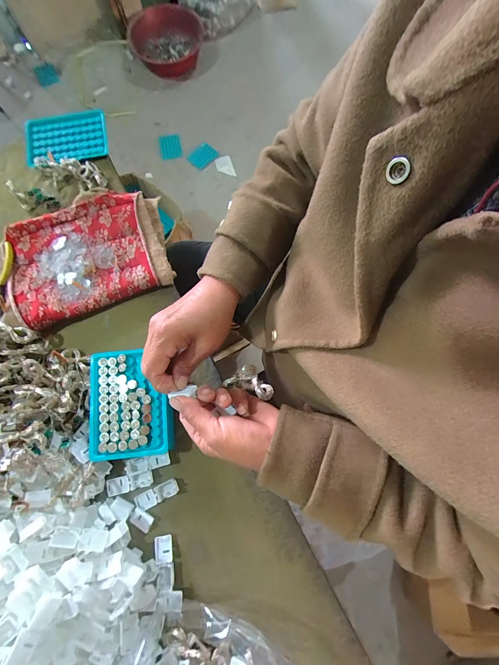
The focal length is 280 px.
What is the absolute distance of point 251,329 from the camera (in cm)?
51.2

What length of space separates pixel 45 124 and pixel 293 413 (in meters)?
0.599

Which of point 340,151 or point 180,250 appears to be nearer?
point 340,151

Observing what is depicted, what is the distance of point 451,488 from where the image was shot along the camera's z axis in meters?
0.154

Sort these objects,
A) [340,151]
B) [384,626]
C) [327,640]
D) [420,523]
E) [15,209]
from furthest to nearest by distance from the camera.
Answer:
[384,626], [15,209], [327,640], [420,523], [340,151]

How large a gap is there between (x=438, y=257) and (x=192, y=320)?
19.8 cm

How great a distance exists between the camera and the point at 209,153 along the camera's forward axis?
1.288m

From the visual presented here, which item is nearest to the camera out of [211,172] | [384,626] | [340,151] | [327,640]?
[340,151]

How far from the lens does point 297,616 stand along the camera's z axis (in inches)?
12.73

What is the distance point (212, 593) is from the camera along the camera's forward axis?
0.326 metres

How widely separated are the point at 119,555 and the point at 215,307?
293mm

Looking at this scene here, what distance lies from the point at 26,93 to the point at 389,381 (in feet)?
6.733

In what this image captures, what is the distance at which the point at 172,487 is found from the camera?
0.346 meters

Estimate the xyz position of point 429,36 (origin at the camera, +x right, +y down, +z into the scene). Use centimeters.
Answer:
(9.2, -15.2, 14.3)

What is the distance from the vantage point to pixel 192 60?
131.6 cm

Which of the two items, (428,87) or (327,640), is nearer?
(428,87)

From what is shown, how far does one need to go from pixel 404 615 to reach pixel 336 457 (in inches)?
37.38

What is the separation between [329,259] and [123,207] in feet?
1.108

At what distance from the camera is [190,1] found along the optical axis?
46.70 inches

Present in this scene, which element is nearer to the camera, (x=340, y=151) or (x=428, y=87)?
(x=428, y=87)

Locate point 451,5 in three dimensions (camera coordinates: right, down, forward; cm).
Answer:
(9.7, -15.8, 13.5)

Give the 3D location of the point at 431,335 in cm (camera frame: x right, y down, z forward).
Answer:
(10.5, 0.2, 16.2)

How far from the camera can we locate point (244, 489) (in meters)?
0.357
